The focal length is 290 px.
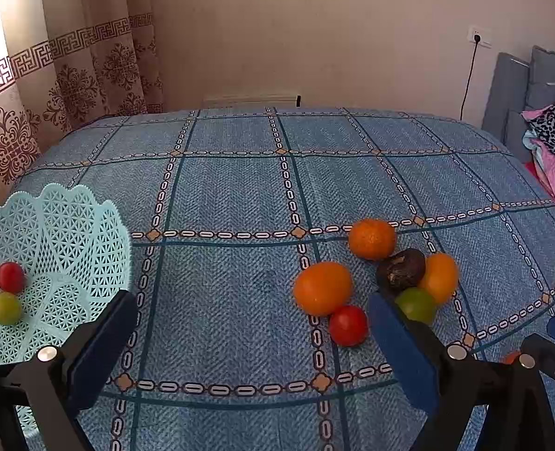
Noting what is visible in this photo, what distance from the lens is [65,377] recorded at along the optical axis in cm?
5.4

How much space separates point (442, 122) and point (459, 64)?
3.485 ft

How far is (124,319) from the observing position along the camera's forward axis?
9.0 cm

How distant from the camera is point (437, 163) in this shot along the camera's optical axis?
0.349 m

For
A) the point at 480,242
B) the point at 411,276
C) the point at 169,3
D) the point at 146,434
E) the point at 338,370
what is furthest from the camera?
the point at 169,3

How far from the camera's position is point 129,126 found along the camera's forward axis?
40.3 cm

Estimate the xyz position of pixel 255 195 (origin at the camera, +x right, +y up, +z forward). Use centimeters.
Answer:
(-2.2, 3.0, 28.5)

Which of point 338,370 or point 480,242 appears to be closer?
point 338,370

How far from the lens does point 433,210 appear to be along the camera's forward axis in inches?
11.14

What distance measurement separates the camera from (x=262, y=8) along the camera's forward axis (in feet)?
2.913

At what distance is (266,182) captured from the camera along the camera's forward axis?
301 millimetres

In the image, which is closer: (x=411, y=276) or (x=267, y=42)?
(x=411, y=276)

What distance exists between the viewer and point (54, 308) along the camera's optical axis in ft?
0.561

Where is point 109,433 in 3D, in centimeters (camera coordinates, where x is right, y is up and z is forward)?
(-9.9, -13.1, 12.0)

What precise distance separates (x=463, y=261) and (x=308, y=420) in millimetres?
203

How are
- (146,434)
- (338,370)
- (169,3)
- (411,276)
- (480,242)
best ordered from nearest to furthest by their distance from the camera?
1. (146,434)
2. (338,370)
3. (411,276)
4. (480,242)
5. (169,3)

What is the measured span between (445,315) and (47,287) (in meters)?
0.333

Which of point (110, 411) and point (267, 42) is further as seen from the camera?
point (267, 42)

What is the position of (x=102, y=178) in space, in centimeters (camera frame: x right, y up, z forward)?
(-20.3, 5.3, 28.7)

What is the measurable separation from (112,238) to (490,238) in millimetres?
363

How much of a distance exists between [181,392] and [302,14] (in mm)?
1229

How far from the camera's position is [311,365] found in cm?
17.3

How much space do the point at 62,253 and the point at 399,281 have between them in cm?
28.0
